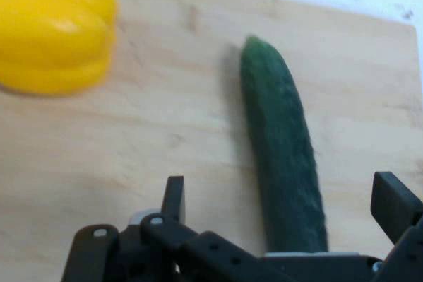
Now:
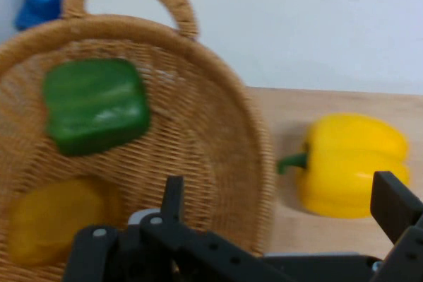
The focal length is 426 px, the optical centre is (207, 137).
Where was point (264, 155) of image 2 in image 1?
out of view
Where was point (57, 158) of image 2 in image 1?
out of view
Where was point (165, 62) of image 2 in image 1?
out of view
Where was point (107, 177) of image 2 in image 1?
out of view
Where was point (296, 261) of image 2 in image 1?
on the gripper
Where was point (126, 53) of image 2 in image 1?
out of view
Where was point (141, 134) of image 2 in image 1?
out of view
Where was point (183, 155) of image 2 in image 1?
out of view
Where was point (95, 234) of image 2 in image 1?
on the gripper
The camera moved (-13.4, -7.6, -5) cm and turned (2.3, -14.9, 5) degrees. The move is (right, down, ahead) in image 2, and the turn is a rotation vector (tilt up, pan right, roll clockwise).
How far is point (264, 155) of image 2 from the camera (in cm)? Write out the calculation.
In image 1: out of view, so can't triangulate
Depth by eye ≈ 29.2 cm
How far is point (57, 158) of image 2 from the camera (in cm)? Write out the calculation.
In image 1: out of view, so can't triangulate
Depth by eye ≈ 37.4 cm
